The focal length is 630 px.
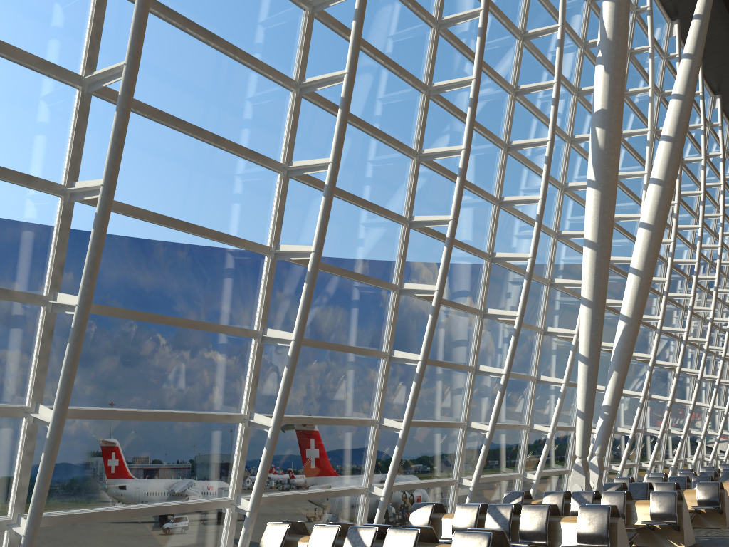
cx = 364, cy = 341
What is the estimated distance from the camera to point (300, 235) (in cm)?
874

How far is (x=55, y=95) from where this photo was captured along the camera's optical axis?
6.19 m

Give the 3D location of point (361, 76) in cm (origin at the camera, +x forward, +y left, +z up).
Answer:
(933, 5, 394)

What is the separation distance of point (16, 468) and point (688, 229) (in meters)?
20.3

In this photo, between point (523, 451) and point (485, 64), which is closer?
point (485, 64)

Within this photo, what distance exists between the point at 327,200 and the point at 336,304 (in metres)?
2.06

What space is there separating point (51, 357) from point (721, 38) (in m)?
21.7

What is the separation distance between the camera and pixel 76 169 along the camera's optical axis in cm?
633

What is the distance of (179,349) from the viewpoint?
748 centimetres

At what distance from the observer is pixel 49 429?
5851mm

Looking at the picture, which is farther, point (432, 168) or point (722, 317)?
point (722, 317)

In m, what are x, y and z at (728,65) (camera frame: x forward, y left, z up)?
(20.98, -12.17, 9.24)

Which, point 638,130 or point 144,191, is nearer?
point 144,191

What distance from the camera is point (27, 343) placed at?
622cm

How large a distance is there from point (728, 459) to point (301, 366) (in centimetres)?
2891

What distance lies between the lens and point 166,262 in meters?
7.25

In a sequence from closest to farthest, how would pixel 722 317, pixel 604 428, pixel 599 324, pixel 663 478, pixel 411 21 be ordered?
pixel 411 21 < pixel 599 324 < pixel 604 428 < pixel 663 478 < pixel 722 317

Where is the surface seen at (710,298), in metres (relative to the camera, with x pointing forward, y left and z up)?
(25.23, -13.90, 1.75)

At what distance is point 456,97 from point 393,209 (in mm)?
2688

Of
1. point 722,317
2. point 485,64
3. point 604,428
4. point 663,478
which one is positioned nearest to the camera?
point 485,64

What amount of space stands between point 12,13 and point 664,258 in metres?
19.4

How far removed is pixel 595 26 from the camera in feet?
49.4

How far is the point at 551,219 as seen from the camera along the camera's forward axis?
47.0 ft
